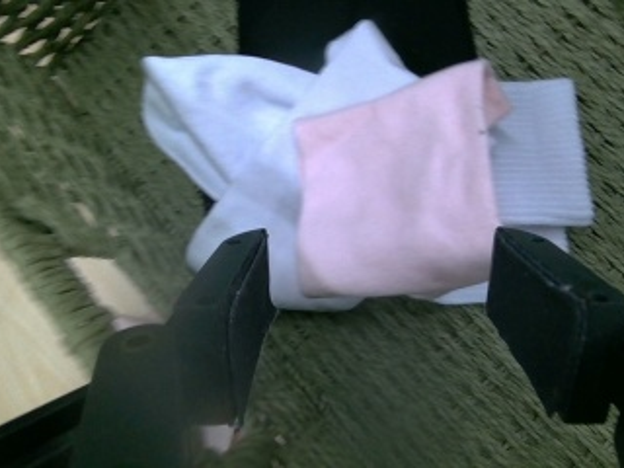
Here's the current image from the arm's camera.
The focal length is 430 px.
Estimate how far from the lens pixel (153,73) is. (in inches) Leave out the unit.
8.0
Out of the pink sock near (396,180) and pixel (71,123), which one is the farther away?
pixel (71,123)
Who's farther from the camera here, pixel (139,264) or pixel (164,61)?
pixel (164,61)
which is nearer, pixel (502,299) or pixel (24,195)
pixel (502,299)
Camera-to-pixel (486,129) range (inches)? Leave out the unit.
5.9
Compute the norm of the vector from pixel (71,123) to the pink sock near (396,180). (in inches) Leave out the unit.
6.8
